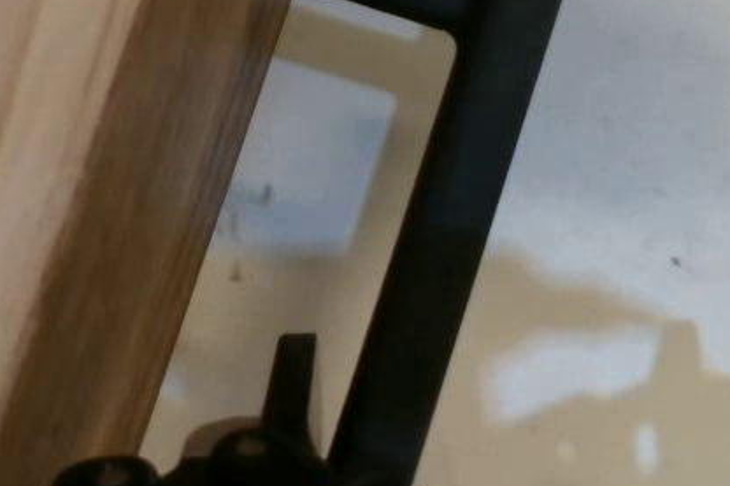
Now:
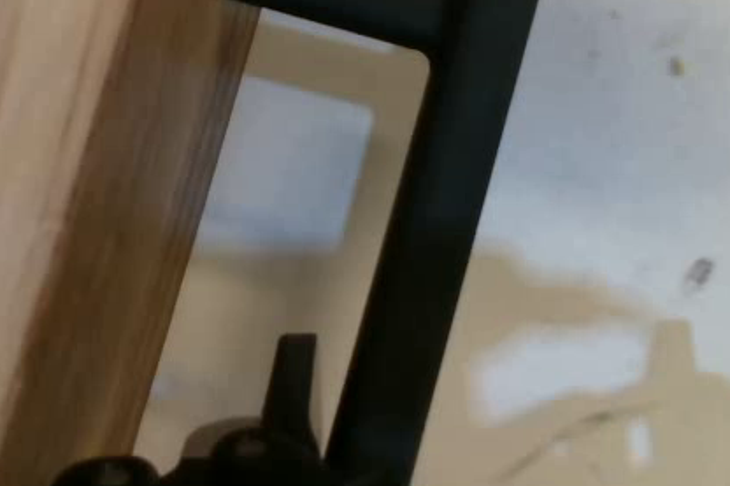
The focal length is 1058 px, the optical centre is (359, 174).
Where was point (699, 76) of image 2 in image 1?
out of view
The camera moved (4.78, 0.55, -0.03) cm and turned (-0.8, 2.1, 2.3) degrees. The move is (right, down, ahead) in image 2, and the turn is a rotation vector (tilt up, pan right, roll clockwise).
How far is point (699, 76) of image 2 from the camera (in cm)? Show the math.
Same point in image 1: out of view, so can't triangulate
Depth by eye ≈ 25.8 cm
